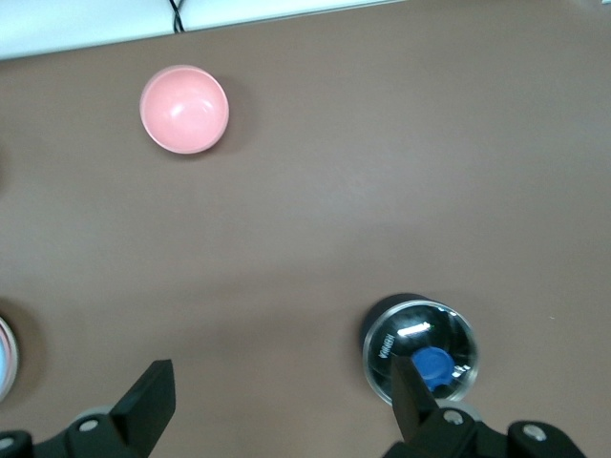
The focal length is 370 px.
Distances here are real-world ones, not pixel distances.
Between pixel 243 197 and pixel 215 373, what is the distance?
30.7 centimetres

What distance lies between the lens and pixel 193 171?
24.83 inches

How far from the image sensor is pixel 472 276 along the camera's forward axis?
635 millimetres

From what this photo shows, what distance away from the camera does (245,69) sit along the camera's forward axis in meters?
0.63

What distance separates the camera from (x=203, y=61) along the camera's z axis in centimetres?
62.8

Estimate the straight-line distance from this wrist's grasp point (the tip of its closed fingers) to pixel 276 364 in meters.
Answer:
0.51

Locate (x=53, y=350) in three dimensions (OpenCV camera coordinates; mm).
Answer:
(-438, 208, 631)

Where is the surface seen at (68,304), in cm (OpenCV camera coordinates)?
(-41.3, 12.8, 63.1)

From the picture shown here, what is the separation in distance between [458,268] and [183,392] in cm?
52.1

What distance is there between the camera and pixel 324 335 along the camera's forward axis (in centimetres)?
63.7

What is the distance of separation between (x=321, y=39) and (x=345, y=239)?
1.131ft

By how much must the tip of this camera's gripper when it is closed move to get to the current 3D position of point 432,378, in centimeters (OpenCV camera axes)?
(19.5, 15.8, 37.6)

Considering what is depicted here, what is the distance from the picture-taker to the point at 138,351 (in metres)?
0.63

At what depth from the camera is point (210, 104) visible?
615mm

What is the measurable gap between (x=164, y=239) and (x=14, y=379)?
356 mm

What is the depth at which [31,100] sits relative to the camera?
62.8cm

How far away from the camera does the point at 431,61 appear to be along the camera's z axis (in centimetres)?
62.7

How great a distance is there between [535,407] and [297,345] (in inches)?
16.92

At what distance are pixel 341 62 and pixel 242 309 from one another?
45.5 centimetres

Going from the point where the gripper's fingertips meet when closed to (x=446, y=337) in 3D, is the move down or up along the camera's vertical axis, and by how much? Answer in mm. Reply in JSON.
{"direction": "down", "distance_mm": 100}

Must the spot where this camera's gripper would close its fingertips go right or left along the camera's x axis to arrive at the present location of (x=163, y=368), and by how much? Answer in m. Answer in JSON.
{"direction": "left", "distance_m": 0.044}

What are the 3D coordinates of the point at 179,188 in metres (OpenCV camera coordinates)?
(-0.219, -0.072, 0.631)
